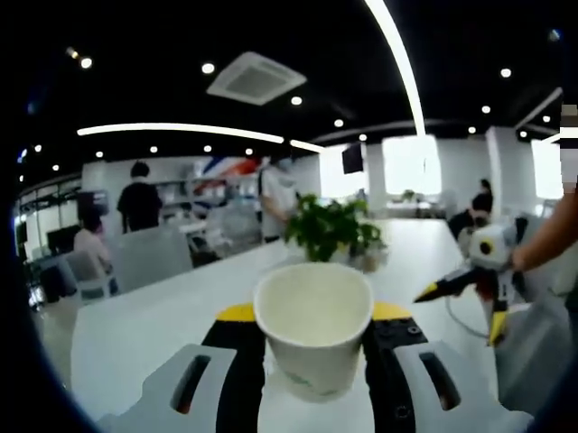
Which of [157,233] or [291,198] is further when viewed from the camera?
[291,198]

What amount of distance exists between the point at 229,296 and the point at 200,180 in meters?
5.072

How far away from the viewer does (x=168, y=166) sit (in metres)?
3.870

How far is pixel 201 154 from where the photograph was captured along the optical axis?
467.6 centimetres

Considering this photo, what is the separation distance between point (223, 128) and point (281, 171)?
2659 mm

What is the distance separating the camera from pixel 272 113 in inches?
144.18

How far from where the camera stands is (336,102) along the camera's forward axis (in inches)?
130.83

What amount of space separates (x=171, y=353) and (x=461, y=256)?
44.97 inches

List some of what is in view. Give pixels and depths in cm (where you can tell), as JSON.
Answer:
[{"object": "potted plant", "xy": [332, 229], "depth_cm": 66.6}, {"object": "white tabletop", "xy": [135, 325]}, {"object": "white paper cup", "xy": [313, 335]}]

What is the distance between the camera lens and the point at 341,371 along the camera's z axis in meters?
0.081

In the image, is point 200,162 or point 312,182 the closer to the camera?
point 200,162

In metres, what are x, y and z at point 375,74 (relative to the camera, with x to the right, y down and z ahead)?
(1.063, -2.330, 2.235)

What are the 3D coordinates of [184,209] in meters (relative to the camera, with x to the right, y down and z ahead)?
(-3.095, -0.307, 4.118)

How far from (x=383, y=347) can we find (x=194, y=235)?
2.818 m

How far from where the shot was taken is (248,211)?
291.4cm

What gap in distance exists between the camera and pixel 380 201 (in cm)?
535.8

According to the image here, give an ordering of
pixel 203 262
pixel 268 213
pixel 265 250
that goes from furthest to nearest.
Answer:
1. pixel 203 262
2. pixel 268 213
3. pixel 265 250

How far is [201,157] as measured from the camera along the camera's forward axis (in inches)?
184.03
